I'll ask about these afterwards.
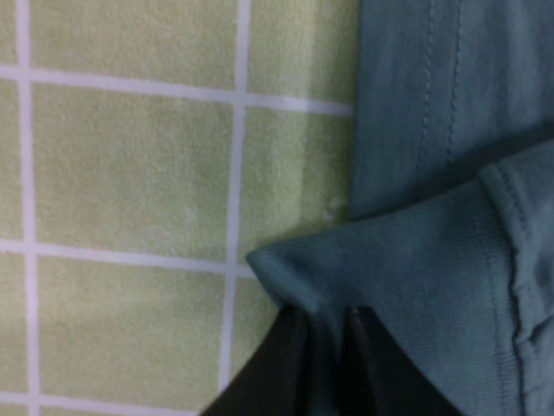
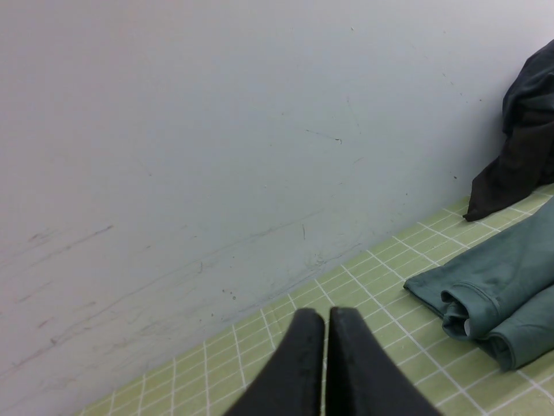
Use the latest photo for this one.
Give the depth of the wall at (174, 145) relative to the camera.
about 0.676 m
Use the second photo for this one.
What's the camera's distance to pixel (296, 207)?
about 0.745 m
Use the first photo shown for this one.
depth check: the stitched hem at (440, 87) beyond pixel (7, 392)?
no
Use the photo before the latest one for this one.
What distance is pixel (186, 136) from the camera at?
about 0.115 m
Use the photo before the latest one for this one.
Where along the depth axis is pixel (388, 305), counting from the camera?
about 0.112 m
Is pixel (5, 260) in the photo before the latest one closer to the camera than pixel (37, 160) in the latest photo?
yes
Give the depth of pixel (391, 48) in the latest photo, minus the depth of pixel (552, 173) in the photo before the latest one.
0.610 m
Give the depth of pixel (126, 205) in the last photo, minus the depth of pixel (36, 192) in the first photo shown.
0.561 m
